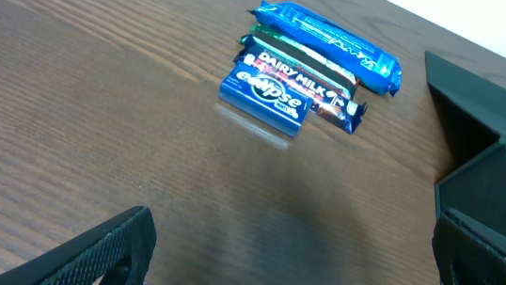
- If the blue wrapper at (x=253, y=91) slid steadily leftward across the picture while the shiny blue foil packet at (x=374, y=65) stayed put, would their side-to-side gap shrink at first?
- no
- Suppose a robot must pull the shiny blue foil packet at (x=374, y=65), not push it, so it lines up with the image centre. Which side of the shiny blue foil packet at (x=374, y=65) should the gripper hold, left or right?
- left
